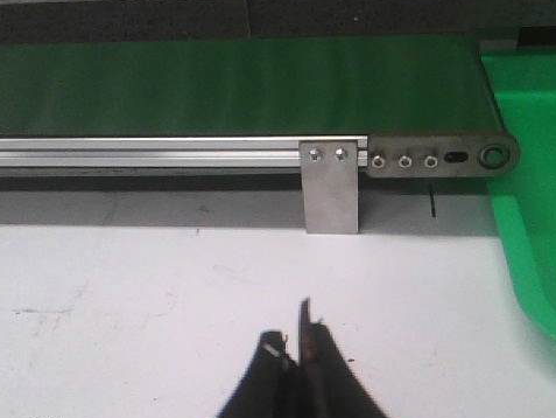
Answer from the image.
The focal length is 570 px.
- Who's farther from the camera here, the spot at pixel (99, 297) or the spot at pixel (549, 51)?
A) the spot at pixel (99, 297) B) the spot at pixel (549, 51)
- B
- What's the straight distance from the spot at pixel (487, 58) over to the spot at pixel (170, 9)?
A) 269 millimetres B) 172 millimetres
- A
- Which is closer to the camera if you compare the spot at pixel (170, 9) and the spot at pixel (532, 331)?
A) the spot at pixel (170, 9) B) the spot at pixel (532, 331)
- B
- What distance separates the spot at pixel (275, 258) from the camera?
A) 167 millimetres B) 351 millimetres
- B
- What's the camera depth reading for the spot at pixel (487, 58)?
A) 128 millimetres B) 248 millimetres C) 932 millimetres D) 481 millimetres
- D
